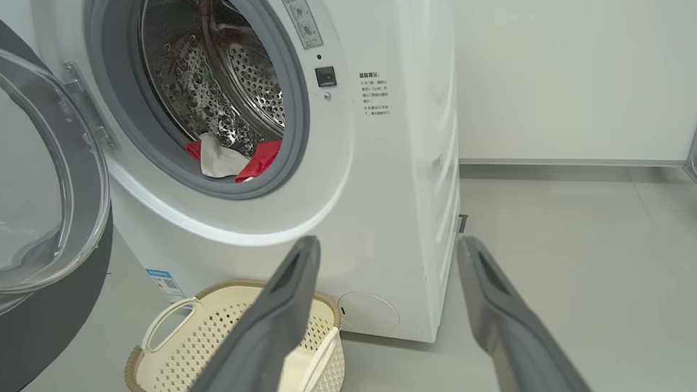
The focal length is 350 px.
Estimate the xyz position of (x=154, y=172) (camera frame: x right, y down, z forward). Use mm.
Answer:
(-325, -38, 618)

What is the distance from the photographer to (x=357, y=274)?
1.791 feet

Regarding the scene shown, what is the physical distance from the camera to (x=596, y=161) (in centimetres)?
89.6

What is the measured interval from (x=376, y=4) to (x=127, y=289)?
0.969m

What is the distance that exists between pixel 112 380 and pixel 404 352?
58.3cm

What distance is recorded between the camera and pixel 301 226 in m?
0.548

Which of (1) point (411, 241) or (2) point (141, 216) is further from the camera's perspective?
(2) point (141, 216)

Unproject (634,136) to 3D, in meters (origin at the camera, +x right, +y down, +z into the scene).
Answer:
(0.710, -0.152, 0.836)

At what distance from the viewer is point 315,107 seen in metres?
0.458

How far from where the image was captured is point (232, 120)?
661 mm

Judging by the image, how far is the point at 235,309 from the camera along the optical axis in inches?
25.69

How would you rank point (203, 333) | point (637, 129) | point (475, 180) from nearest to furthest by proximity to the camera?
point (203, 333) → point (637, 129) → point (475, 180)

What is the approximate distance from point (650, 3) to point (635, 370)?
74.4cm

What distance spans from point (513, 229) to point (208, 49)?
2.490 ft

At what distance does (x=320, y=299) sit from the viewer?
553 mm

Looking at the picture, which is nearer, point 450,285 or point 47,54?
point 47,54

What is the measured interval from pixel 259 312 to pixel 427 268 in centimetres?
45.3

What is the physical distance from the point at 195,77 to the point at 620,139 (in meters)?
0.970

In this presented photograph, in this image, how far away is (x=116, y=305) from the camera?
0.904 metres

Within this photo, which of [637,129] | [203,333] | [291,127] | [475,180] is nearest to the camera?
[291,127]

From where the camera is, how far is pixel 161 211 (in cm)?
63.6

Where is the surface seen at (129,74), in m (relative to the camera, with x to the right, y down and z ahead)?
(-0.327, -0.179, 0.567)

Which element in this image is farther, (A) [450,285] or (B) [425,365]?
(A) [450,285]
